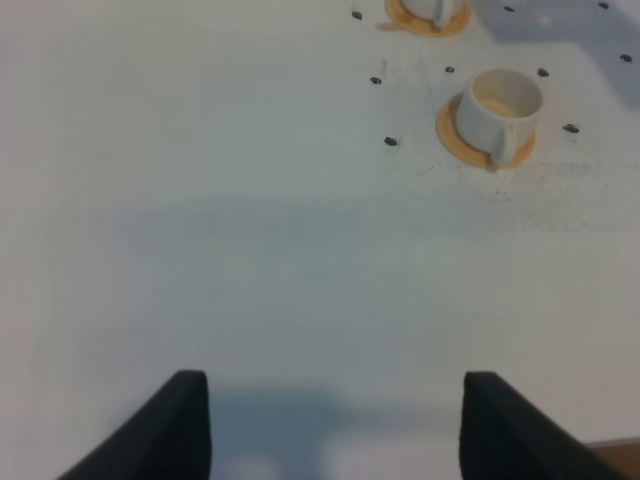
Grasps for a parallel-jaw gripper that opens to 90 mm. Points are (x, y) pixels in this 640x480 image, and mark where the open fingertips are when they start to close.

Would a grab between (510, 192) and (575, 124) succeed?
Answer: No

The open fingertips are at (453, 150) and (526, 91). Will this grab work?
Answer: Yes

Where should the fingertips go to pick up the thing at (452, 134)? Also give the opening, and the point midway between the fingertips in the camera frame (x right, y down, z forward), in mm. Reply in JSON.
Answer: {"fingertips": [[444, 93], [543, 157]], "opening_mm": 87, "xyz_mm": [122, -87, 444]}

